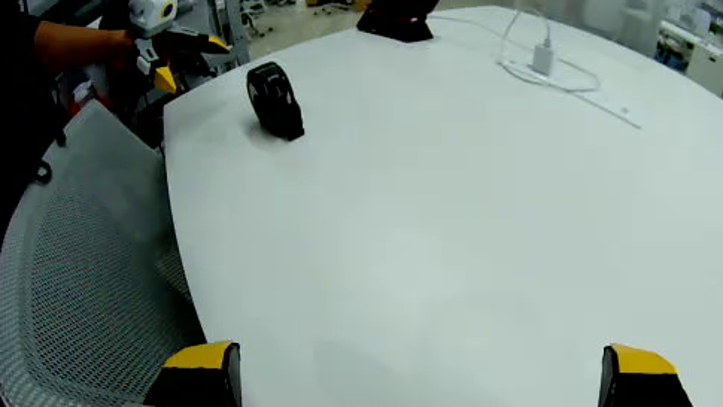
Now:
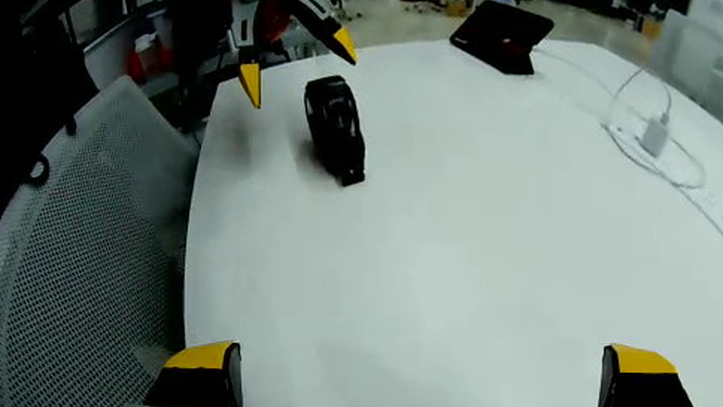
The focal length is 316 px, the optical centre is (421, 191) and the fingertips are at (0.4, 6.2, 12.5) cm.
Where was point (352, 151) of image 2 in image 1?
[291, 115]
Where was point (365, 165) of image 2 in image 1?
[303, 123]
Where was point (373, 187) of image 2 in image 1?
[312, 137]
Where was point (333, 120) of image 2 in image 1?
[273, 91]
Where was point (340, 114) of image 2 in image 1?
[278, 85]
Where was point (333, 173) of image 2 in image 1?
[278, 135]
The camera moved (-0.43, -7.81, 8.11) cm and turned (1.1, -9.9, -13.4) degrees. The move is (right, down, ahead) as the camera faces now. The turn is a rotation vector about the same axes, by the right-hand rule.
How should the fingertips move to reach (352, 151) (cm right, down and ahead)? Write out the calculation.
Match in image 1: (291, 115)
Lens distortion: too large to triangulate
Depth by eye ≈ 30.4 cm
Right of the camera ≈ -6.8 cm
Down from the camera ≈ -3.9 cm
From the fingertips = (right, down, depth) - fingertips = (-6.8, -3.9, 30.4) - (0.4, 6.2, 12.5) = (-7.2, -10.1, 17.9) cm
Would the fingertips close on that exact spot? no
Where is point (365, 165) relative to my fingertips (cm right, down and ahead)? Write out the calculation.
Match in image 1: (303, 123)
Lens distortion: too large to triangulate
Depth by eye ≈ 32.9 cm
Right of the camera = (x - centre x) × depth / focal length = (365 - 421) × 32.9 / 316 = -5.8 cm
Down from the camera = (y - centre y) × depth / focal length = (165 - 191) × 32.9 / 316 = -2.7 cm
From the fingertips = (right, down, depth) - fingertips = (-5.8, -2.7, 32.9) - (0.4, 6.2, 12.5) = (-6.2, -8.9, 20.4) cm
Would the fingertips close on that exact spot? no
